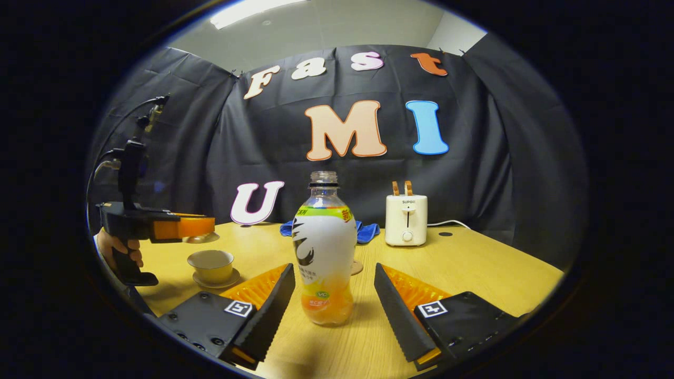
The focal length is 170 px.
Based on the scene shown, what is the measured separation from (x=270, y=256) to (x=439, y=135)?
0.892m

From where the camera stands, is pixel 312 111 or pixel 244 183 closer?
pixel 312 111

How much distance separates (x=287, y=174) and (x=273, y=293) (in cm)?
88.1

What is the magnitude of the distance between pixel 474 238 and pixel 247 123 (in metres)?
1.467

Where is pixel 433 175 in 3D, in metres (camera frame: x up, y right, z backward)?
(0.097, 0.446, -0.695)

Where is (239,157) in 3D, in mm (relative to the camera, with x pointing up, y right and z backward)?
(276, -662, -976)

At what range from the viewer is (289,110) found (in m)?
0.850

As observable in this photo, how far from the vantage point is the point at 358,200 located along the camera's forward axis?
810mm

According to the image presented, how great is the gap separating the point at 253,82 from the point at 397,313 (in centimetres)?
156.8

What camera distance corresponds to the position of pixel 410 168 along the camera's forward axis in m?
0.732

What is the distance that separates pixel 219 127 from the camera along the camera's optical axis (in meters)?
0.942

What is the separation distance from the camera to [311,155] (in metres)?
0.803

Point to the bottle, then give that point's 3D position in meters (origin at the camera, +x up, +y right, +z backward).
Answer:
(324, 252), at (-0.060, -0.012, -0.141)

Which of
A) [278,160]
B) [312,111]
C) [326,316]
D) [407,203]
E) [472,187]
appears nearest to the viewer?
[326,316]

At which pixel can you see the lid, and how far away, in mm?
[202,238], 197 mm

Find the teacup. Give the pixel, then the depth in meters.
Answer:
(211, 265), 0.208 meters

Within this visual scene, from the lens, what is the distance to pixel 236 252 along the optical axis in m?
0.405

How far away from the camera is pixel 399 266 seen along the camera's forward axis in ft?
1.170

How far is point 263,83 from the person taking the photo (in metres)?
0.913

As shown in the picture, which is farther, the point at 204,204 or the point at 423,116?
the point at 204,204
